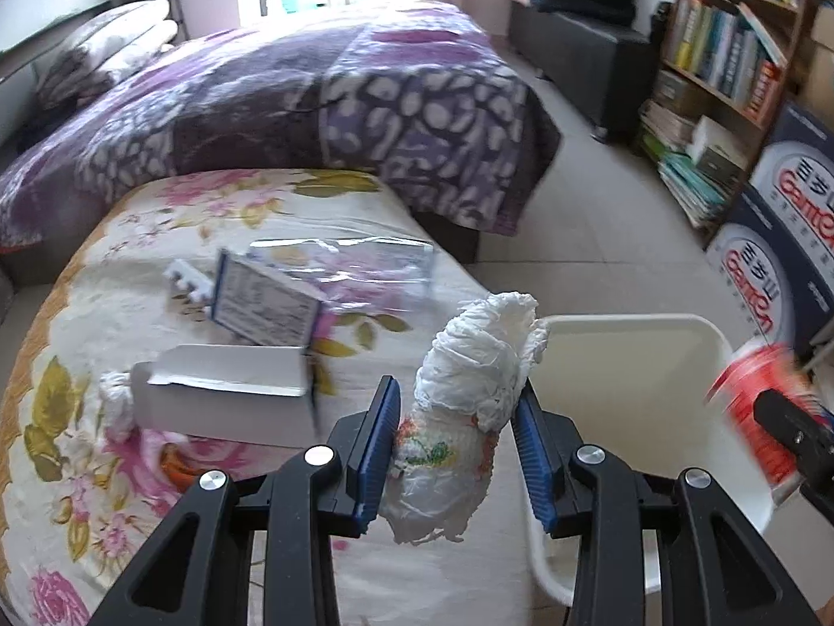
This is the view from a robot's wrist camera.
Would the part of the white bin at (x=638, y=331) survive a crop that discards the left half of the image?
1: yes 2: no
1
Suppose the image is mirrored so that its top and bottom trade places. Is the white bin at (x=638, y=331) then on the left or right side?
1: right 2: left
1
